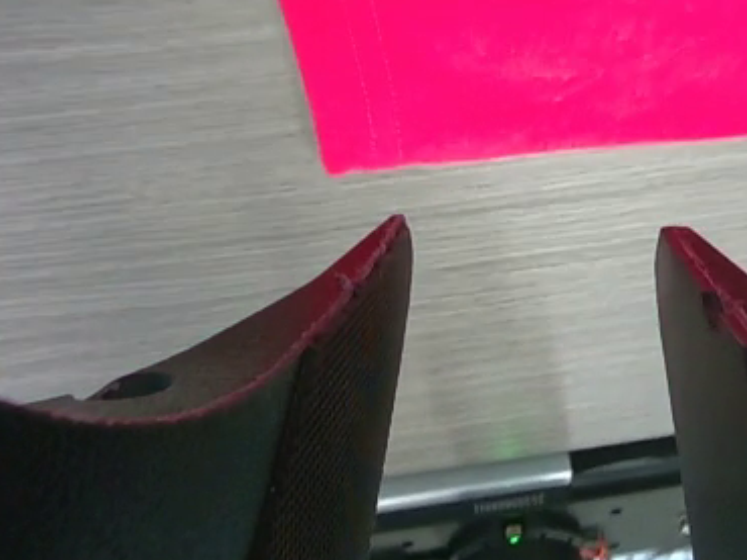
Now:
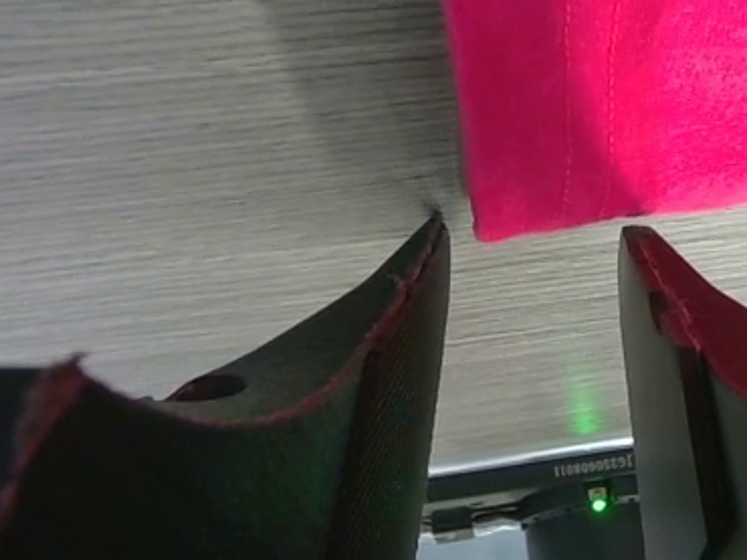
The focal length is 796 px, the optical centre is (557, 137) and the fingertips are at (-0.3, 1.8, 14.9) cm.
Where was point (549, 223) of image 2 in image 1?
[368, 162]
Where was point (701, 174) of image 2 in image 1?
[462, 133]
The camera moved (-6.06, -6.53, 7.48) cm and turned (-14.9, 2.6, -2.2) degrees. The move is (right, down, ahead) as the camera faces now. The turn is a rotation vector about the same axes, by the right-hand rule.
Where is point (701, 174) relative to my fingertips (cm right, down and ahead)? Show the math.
In image 1: (462, 133)
Lens distortion: small
Corrected for the turn = (462, 133) rotated by (14.9, -2.6, 2.2) degrees = (425, -84)
Parallax in x = 425 - 701 = -276 px
Pixels from centre = 425 - 557 = -132 px
Depth = (focal length * move right - pixels from centre * move ahead) / parallax = (796 * (-6.06) - (-132) * 7.48) / (-276) = (-4823.76 - (-987.36)) / (-276) = -3836.4 / (-276) = 13.9 cm
Right of the camera = (x - centre x) * depth / focal length = (701 - 557) * 13.9 / 796 = 2.5 cm
Down from the camera = (y - centre y) * depth / focal length = (174 - 137) * 13.9 / 796 = 0.6 cm
Offset = (right, down, depth) - fingertips = (2.5, 0.6, 13.9) - (-0.3, 1.8, 14.9) = (2.8, -1.2, -1.0) cm
Between the fingers? maybe
